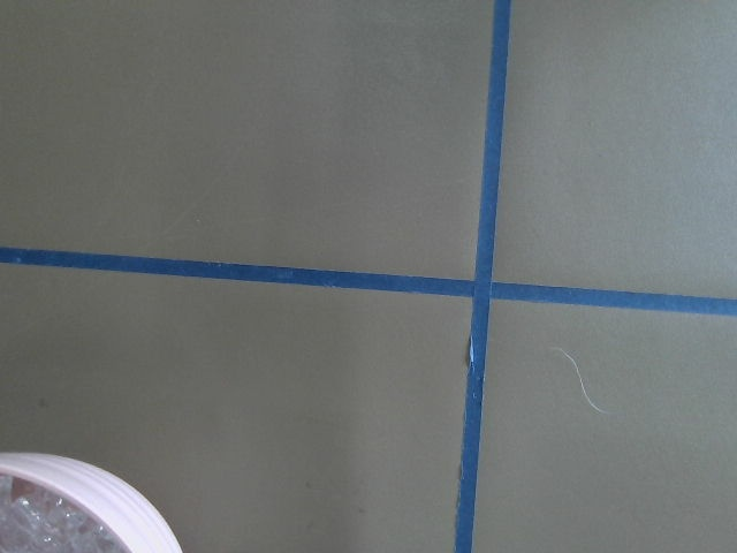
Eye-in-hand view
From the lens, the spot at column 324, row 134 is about 33 centimeters away.
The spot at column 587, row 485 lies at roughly 32 centimeters from the camera.
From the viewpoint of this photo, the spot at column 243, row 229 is 33 centimeters away.
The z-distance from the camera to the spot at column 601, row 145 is 33 centimeters.
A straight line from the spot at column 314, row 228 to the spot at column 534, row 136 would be 15 centimeters long.
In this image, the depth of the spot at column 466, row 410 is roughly 32 centimeters.
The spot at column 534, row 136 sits 33 centimeters from the camera.
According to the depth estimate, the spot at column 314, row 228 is 33 centimeters from the camera.
